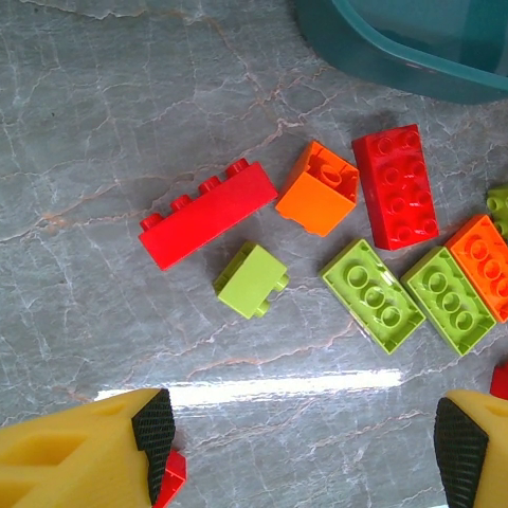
To crop the big green brick located at 357,275 out of this picture while leaving the orange brick located at 478,248 in, which edge, left or right, should the crop come from?
Answer: left
If a pan meant to centre the big green brick located at 357,275 went the right way but far too far, which edge of the view would the big green brick located at 357,275 drift toward, right or left?
Answer: left
Splitting the photo into two halves along a vertical line through the gripper, is the orange brick located at 478,248 found in the left or right part?
Answer: right
Which way, left or right, should the teal container located at 467,52 be pushed, as seen from the camera, to bring it to the middle of the picture?
Answer: left
Would a person facing the camera need to reach to their right to get the teal container located at 467,52?
Answer: no
